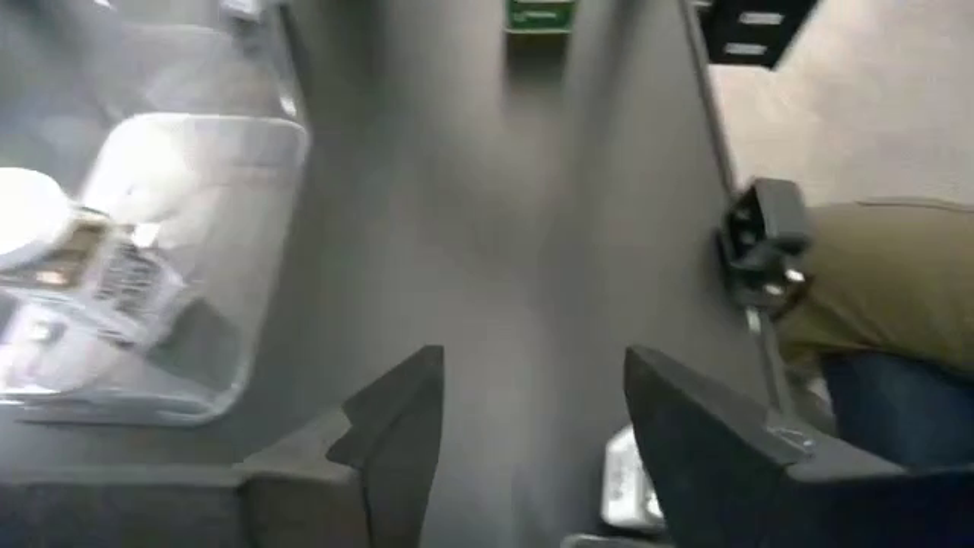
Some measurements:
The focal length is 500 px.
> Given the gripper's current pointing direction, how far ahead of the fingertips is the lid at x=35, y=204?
10.8 cm
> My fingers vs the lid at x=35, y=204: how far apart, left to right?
20.4 cm to the left
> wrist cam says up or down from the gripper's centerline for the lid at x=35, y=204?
up
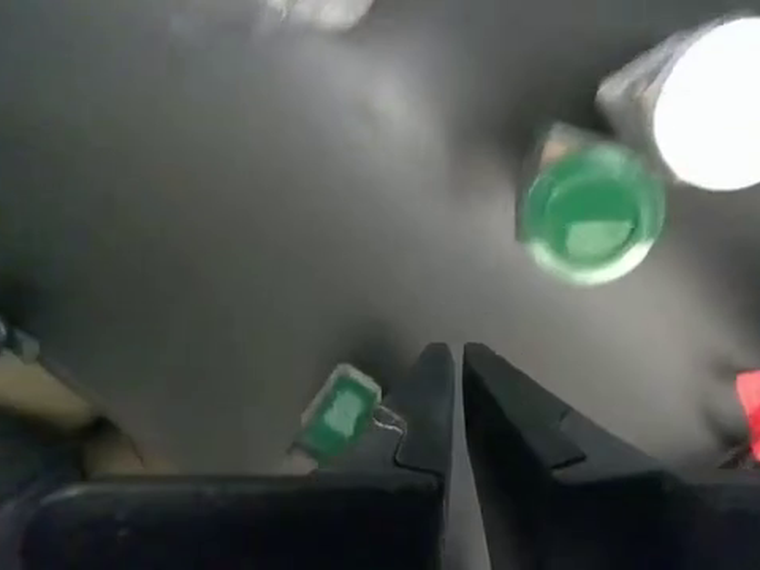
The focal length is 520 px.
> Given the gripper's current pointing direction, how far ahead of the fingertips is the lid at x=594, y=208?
6.3 cm
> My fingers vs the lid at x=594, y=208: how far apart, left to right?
4.5 cm to the right
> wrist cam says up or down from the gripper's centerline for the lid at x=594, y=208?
up
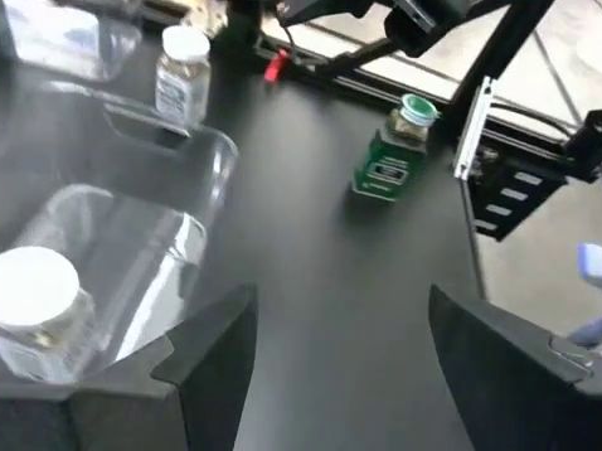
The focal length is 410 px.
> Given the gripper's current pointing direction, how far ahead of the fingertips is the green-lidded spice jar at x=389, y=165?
36.9 cm
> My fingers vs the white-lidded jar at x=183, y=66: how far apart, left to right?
13.9 cm to the left
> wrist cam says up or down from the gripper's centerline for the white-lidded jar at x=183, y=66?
up
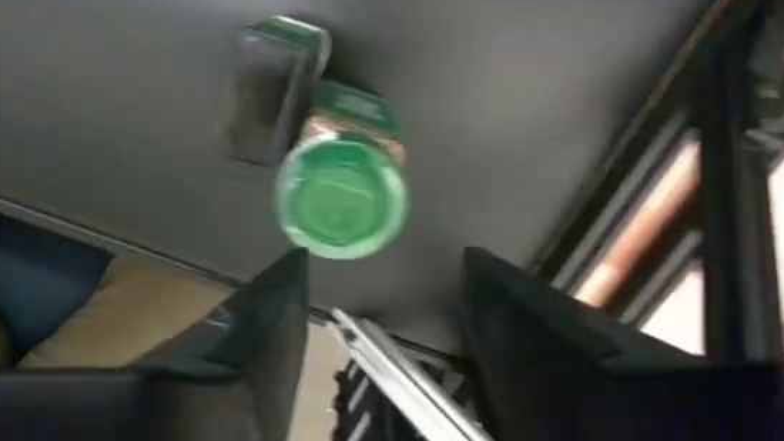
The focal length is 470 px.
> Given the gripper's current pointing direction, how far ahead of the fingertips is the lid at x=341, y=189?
4.7 cm
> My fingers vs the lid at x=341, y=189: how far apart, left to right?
1.4 cm to the left
